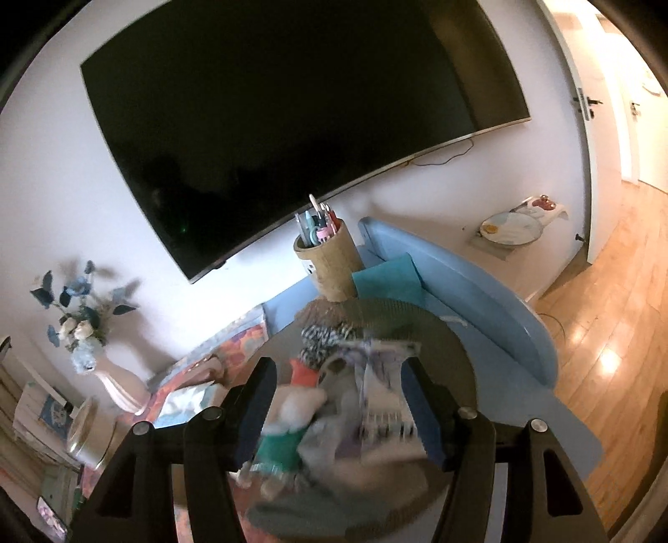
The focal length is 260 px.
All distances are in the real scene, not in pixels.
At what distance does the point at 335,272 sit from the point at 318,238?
0.06 metres

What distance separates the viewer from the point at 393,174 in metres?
0.53

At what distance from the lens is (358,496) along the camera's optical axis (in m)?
0.16

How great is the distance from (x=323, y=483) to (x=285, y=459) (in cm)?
4.2

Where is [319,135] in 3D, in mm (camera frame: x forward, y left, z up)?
(358, 28, 258)

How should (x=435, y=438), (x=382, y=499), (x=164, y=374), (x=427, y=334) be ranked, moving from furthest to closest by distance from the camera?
(x=164, y=374)
(x=427, y=334)
(x=382, y=499)
(x=435, y=438)

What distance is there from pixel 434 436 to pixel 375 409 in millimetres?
112

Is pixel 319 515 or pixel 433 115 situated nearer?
pixel 319 515

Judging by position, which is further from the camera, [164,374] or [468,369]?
[164,374]

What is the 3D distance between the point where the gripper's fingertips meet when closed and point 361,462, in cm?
9.7

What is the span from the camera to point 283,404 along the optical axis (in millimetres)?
202

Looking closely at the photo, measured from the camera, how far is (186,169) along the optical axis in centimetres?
31.4

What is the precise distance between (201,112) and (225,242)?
22.3 centimetres

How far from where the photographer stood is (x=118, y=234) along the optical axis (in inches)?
15.07

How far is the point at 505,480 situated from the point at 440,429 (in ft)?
0.60

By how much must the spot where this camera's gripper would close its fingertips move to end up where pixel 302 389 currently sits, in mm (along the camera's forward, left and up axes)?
(86, 32, -46)

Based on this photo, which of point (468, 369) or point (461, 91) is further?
point (461, 91)

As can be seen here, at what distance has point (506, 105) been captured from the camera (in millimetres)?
420

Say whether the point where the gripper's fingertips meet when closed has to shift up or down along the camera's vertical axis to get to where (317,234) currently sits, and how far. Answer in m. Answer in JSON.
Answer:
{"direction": "up", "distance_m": 0.130}

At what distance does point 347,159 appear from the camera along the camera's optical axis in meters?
0.39

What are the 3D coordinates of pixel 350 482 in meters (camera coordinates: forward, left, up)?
(0.165, -0.011, -0.148)

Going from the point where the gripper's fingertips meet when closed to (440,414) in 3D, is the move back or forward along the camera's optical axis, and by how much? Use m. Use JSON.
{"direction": "back", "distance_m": 0.054}

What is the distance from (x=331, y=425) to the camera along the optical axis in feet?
0.63

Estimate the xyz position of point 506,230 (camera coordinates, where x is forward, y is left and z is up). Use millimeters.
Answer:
(635, -509, 196)

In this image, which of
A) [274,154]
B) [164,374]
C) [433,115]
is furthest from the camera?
[164,374]

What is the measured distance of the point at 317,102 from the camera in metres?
0.33

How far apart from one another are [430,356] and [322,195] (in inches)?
12.27
